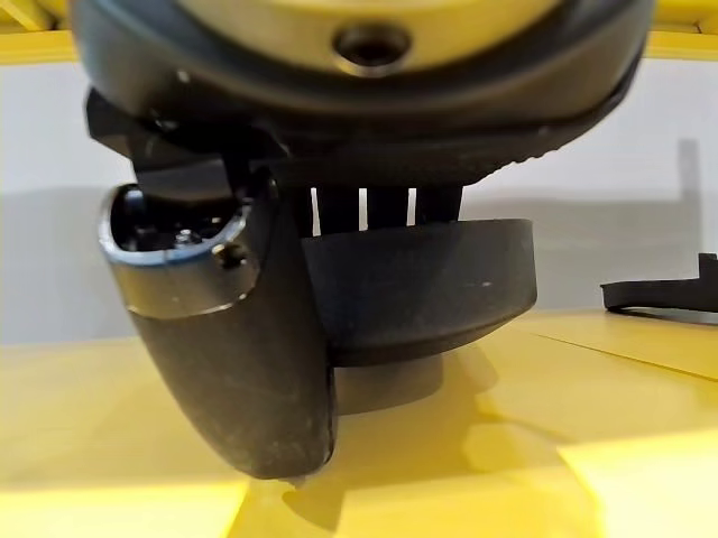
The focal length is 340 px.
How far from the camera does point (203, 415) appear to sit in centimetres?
8.0

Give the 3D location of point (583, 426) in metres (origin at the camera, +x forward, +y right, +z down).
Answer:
(0.131, 0.087, 0.057)

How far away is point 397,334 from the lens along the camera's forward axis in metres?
0.09

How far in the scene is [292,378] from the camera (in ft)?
0.25

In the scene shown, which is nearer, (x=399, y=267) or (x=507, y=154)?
(x=507, y=154)

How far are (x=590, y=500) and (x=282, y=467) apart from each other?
95mm

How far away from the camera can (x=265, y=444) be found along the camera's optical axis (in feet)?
0.28

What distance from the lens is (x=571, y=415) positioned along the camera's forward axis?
0.14 m

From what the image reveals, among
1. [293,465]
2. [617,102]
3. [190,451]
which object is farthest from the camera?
[190,451]

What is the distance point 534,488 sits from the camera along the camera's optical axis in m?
0.11

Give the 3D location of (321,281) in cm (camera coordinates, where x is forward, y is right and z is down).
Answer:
(9.3, -1.0, 0.1)

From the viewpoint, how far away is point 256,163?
0.06 meters

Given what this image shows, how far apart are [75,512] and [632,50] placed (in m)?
0.18

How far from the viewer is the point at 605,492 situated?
0.350 feet

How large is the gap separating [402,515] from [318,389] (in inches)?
2.04

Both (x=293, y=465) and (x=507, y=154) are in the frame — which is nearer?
(x=507, y=154)

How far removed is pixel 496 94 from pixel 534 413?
13.4 cm

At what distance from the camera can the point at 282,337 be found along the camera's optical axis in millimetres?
71

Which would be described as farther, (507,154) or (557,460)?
(557,460)

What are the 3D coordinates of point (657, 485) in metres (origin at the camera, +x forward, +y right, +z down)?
(0.108, 0.096, 0.067)

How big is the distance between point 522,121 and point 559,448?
114mm

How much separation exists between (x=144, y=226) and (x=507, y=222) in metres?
0.10

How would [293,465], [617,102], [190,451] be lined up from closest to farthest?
[617,102] → [293,465] → [190,451]
